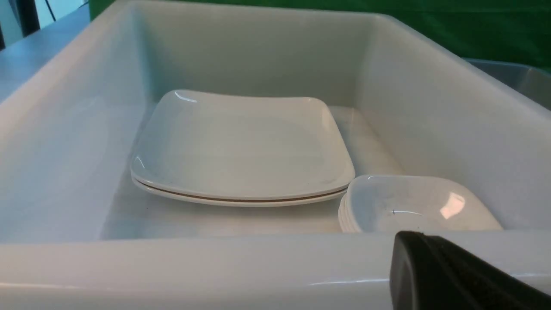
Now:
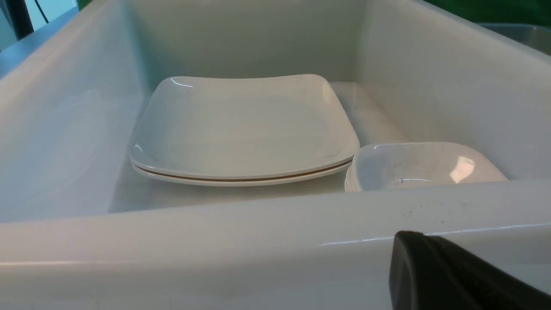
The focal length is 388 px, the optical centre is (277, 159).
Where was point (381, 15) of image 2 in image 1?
[383, 47]
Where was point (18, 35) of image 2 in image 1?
[24, 30]
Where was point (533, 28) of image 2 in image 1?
[529, 69]
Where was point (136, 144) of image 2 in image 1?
[137, 156]
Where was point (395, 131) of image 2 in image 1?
[390, 160]
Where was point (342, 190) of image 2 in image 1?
[335, 217]
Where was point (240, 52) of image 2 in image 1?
[244, 70]
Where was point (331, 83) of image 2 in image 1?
[331, 108]
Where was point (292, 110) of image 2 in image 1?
[291, 132]
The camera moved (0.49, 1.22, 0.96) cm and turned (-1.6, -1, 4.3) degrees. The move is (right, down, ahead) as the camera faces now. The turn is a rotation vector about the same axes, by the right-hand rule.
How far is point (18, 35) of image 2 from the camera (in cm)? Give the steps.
Match in image 1: (24, 30)
Lens distortion: small
Without the rotation = (24, 30) rotated by (1.6, 1, -4.3) degrees = (22, 39)
Disparity in x = 22 - 18 = 4 px, too small to triangulate
Depth by eye: about 94.1 cm
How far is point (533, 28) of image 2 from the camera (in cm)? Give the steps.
Match in image 1: (529, 69)
Lens distortion: small
Without the rotation = (529, 69) rotated by (1.6, 1, -4.3) degrees = (533, 37)
Disparity in y = 37 - 28 = 9 px, too small to triangulate
Depth by eye: about 60.8 cm
